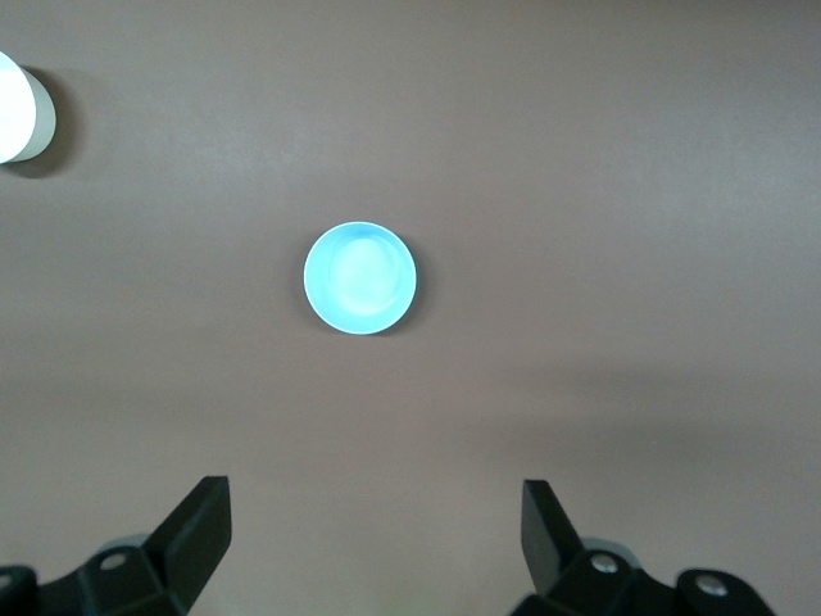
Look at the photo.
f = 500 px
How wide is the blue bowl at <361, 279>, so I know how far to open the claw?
12.5 centimetres
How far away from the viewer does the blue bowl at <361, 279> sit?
57.1 centimetres
